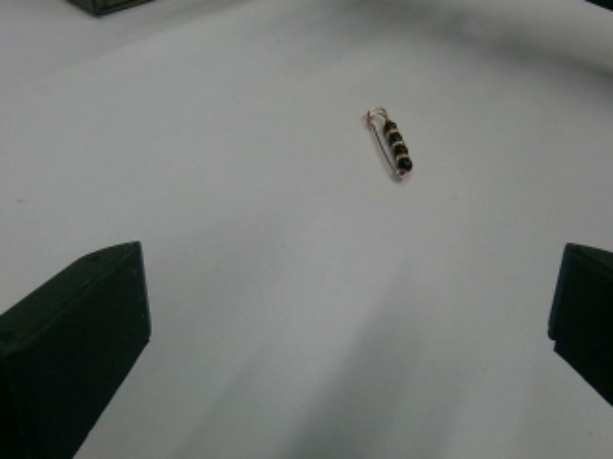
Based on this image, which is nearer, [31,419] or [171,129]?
[31,419]

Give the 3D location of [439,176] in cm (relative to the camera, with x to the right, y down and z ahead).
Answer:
(7.1, -2.8, 22.1)

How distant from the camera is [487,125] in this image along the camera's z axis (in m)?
0.262

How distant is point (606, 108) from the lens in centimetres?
30.7

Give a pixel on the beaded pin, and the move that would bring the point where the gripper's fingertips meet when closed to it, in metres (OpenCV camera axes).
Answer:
[391,144], offset (0.034, -0.053, 0.107)

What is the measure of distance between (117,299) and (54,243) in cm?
10.1

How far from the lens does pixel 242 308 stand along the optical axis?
15.3cm

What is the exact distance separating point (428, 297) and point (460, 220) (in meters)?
0.052

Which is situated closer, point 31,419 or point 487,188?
point 31,419

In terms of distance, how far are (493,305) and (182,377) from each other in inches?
5.00

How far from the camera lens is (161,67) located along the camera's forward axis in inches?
9.27

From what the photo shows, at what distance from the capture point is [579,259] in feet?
0.264

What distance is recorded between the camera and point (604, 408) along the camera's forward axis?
154 mm

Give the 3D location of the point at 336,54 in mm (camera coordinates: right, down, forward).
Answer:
(20, -119, 281)

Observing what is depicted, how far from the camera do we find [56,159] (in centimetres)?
18.1

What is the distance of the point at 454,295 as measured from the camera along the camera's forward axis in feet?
0.571

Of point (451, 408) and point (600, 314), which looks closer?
point (600, 314)
